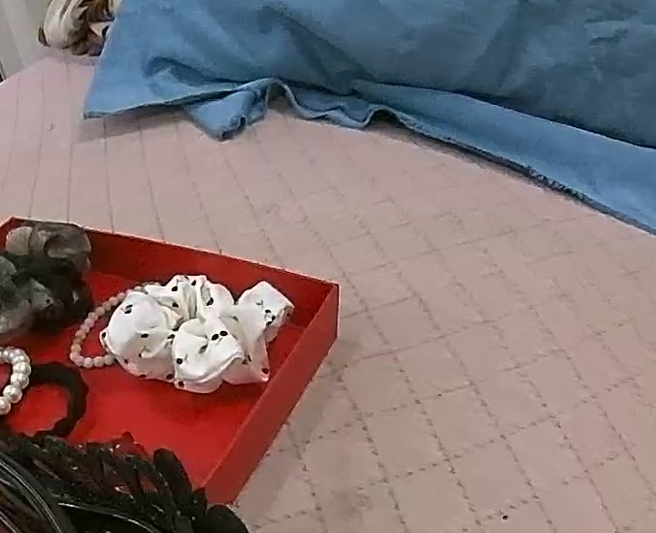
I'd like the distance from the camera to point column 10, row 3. 1079 mm.
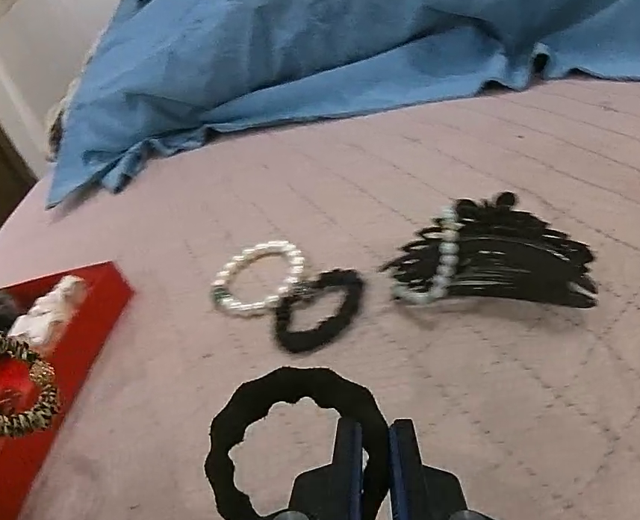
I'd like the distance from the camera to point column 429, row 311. 231 mm.
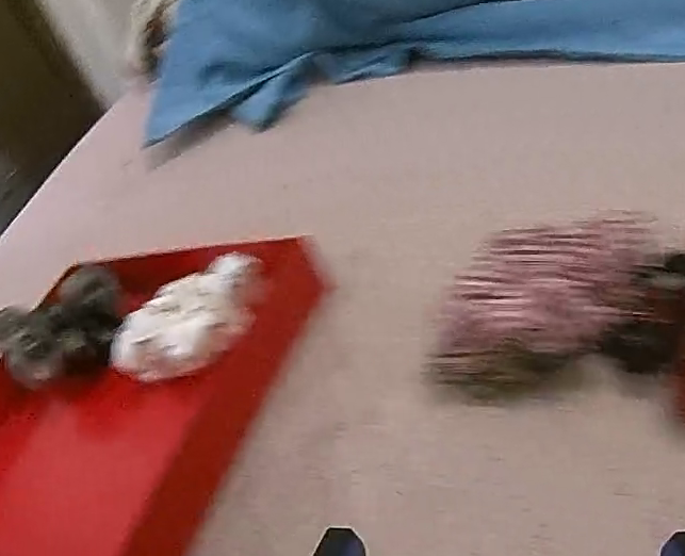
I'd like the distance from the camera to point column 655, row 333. 215 mm.
